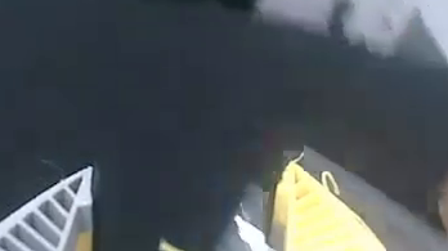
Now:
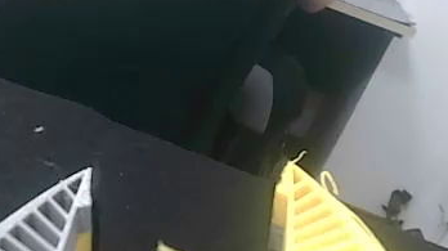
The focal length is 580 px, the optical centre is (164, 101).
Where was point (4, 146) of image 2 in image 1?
out of view
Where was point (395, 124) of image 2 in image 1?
out of view
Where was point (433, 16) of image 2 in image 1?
out of view
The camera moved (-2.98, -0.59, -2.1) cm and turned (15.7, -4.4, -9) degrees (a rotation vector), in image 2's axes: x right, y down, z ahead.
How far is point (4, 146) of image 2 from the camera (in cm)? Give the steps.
Match in image 1: out of view, so can't triangulate
Estimated depth ≈ 41.6 cm
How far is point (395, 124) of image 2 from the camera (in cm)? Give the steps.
Match in image 1: out of view, so can't triangulate
Estimated depth ≈ 157.1 cm
